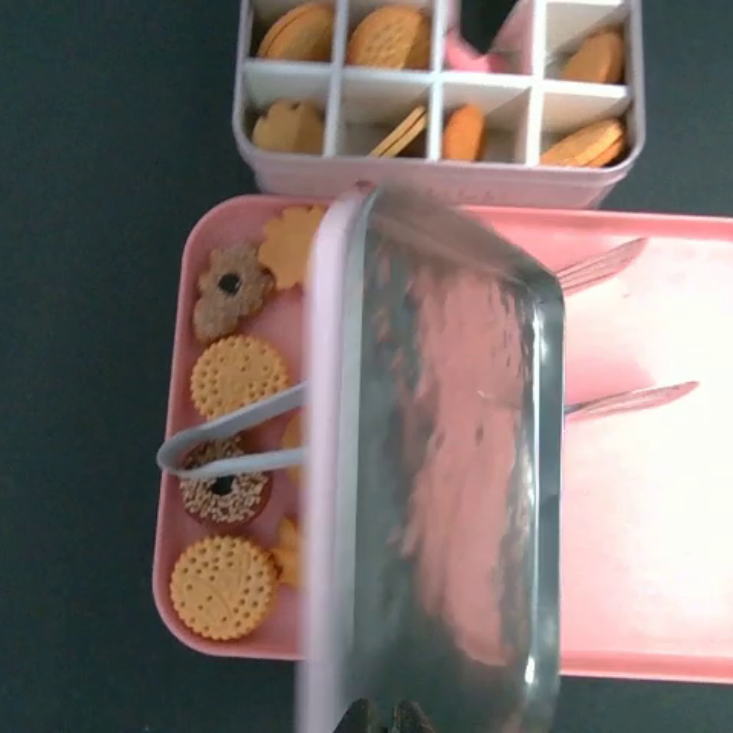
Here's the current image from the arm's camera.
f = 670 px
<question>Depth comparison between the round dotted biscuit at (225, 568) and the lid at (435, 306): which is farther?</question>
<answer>The round dotted biscuit.</answer>
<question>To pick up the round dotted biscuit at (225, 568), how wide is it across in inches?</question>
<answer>1.9 in.</answer>
